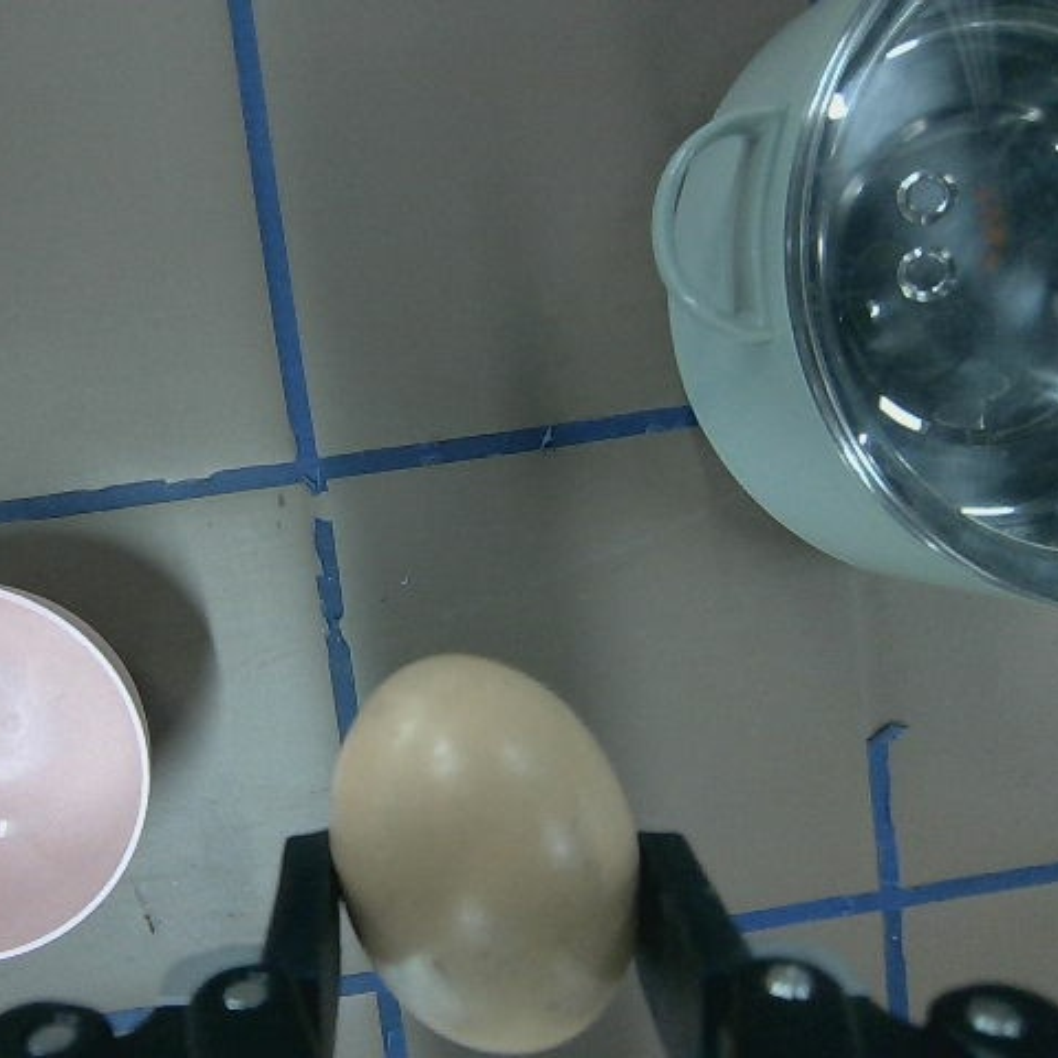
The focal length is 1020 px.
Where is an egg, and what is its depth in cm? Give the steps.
Location: (483, 849)
Opposite edges: (333, 854), (635, 854)
Span in the image = 635 - 333 = 302 px
Actual span ≈ 4.3 cm
Distance = focal length · actual span / span in the image = 1020 · 4.3 / 302 = 14.5 cm
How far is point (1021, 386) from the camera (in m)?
0.40
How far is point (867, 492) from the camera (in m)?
0.33
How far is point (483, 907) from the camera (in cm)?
13.3
